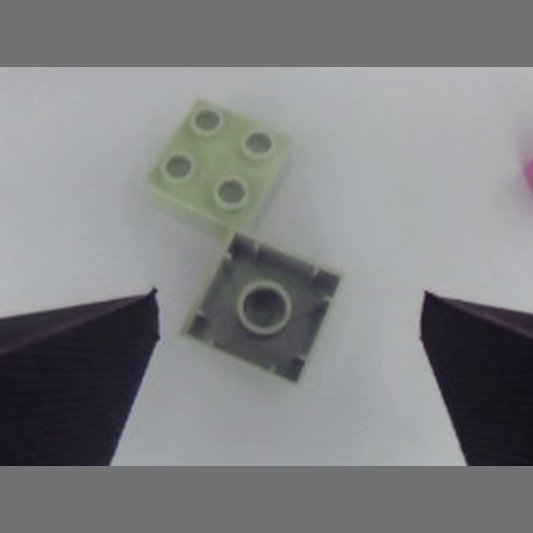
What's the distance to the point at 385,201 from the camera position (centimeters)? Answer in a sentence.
Measured from the camera, the point at 385,201 is 15.5 cm away.
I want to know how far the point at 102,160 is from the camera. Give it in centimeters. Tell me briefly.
The point at 102,160 sits 15.4 cm from the camera.
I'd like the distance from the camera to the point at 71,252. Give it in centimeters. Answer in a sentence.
The point at 71,252 appears at a camera distance of 14.7 cm.
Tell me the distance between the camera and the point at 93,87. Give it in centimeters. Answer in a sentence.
Relative to the camera, the point at 93,87 sits at a depth of 16.1 cm.
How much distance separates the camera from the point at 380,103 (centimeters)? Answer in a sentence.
From where the picture was taken, the point at 380,103 is about 16.3 cm away.
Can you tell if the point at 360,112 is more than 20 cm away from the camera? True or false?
false
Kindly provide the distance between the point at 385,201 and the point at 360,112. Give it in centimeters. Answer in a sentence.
The point at 385,201 and the point at 360,112 are 3.3 cm apart.
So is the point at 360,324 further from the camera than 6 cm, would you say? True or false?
true
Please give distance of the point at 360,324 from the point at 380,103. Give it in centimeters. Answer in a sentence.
The distance of the point at 360,324 from the point at 380,103 is about 7.7 cm.
